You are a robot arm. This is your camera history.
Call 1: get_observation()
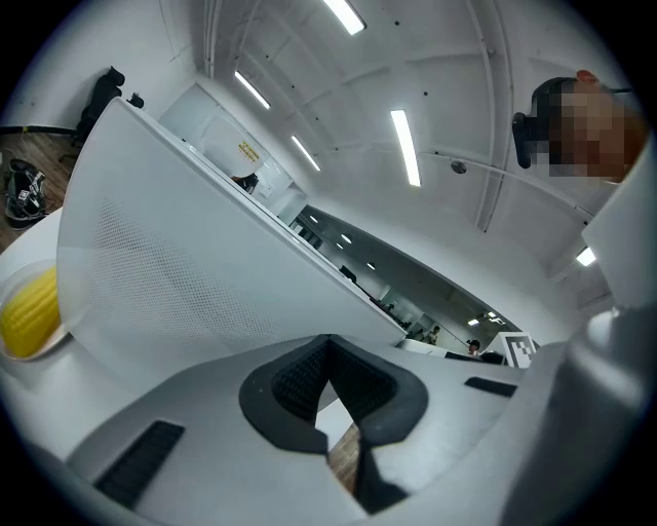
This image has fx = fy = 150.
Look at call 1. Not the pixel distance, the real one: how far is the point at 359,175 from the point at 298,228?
Just about 2.51 metres.
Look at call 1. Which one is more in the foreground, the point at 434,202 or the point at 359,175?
The point at 434,202, I think.
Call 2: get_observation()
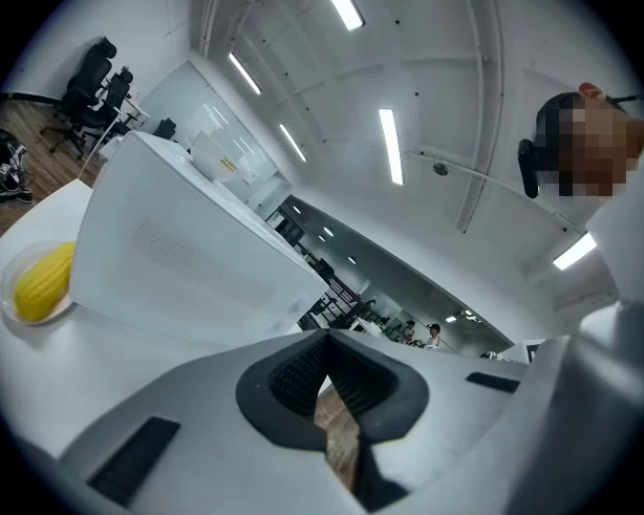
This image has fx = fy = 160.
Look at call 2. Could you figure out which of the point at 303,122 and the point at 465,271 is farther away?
Looks like the point at 303,122.
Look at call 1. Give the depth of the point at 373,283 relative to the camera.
The camera is 5.25 metres from the point at 373,283.
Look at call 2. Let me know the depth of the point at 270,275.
Close to 0.27 metres.
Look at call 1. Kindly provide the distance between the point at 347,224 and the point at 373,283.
Close to 2.28 metres.
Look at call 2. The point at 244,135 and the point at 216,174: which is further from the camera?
The point at 244,135 is more distant.
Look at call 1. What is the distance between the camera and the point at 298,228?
The depth is 3.80 metres.
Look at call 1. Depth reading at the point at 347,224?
Somewhere near 4.34 metres.
